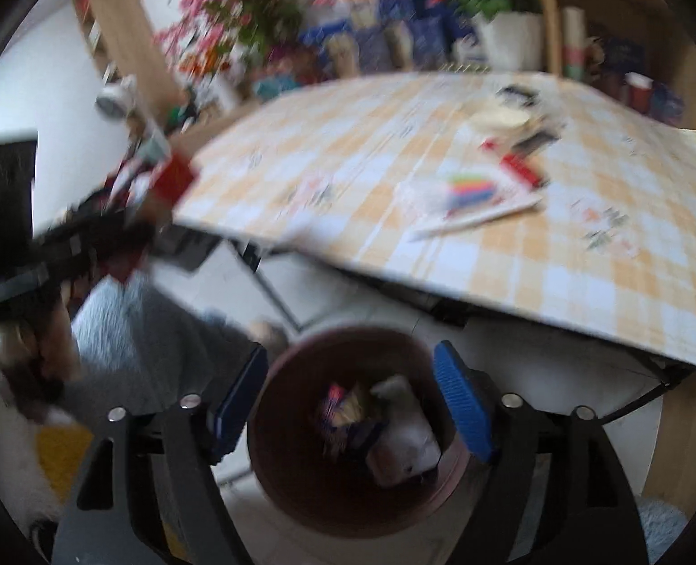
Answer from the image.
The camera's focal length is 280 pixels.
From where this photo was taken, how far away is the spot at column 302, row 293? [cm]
84.6 centimetres.
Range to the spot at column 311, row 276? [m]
0.880 metres.
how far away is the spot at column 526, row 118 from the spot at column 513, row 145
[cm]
7.4 centimetres.
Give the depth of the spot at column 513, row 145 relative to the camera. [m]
0.228 metres.
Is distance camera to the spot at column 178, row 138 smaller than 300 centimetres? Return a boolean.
True
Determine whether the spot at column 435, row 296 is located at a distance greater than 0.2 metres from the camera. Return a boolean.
False
